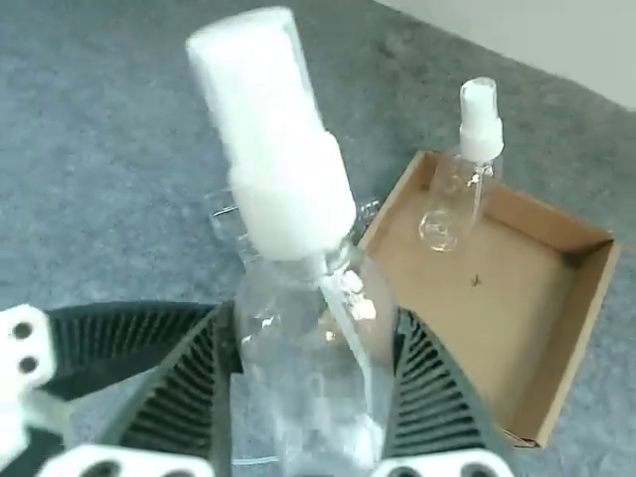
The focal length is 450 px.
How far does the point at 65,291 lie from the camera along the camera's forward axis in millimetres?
340

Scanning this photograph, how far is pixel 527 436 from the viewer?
265mm

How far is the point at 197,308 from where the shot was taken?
162 millimetres

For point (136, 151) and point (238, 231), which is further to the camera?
point (136, 151)

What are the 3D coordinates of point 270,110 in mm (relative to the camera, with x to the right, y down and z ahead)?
(-10, -23, 79)

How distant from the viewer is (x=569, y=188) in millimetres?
370

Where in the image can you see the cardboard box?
[542, 298]

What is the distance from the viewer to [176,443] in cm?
7.8

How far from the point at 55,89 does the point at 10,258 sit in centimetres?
17.5

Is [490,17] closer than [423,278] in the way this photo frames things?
No

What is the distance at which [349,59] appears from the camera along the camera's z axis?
437 mm

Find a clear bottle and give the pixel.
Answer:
[308,388]

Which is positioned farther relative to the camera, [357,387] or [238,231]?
[238,231]

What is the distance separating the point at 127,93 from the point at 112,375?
1.164ft

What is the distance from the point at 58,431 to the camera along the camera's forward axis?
0.119 meters

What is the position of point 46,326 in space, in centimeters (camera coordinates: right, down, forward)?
(-8.2, 2.5, 13.0)

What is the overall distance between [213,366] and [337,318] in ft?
0.095

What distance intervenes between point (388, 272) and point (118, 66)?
1.089ft

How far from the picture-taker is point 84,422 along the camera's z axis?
0.984 ft
